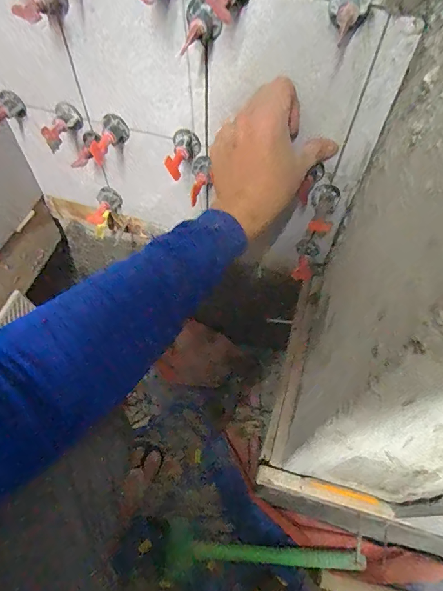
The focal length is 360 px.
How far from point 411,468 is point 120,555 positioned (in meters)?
0.613

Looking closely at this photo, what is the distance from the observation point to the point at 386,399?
0.183 meters

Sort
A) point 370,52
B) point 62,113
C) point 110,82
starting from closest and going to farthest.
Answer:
point 370,52 → point 110,82 → point 62,113

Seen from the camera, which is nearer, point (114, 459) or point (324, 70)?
point (324, 70)

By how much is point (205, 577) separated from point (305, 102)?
2.464 feet

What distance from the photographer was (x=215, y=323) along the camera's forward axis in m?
0.815

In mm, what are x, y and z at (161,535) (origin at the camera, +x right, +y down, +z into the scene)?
(-115, 461, 662)

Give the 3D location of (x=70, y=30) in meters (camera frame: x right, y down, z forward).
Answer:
(-0.152, -0.265, 0.396)

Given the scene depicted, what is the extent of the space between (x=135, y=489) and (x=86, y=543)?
0.402ft

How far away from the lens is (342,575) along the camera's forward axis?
0.617m

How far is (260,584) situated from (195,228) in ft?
2.137

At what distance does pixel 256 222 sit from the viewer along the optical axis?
0.349 metres

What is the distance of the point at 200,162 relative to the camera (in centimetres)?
46.3

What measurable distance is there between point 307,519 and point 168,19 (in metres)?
0.766

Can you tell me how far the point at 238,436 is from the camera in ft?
2.460

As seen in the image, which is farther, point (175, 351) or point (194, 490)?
point (175, 351)

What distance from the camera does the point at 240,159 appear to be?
1.143ft

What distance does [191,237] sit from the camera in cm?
32.7

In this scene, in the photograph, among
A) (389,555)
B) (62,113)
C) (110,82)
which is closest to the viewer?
(110,82)

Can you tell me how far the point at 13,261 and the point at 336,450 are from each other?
557 millimetres

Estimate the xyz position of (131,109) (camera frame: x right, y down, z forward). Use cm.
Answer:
(-10.3, -21.3, 44.3)

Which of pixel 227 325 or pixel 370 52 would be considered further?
pixel 227 325

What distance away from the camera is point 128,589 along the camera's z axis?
0.605 m
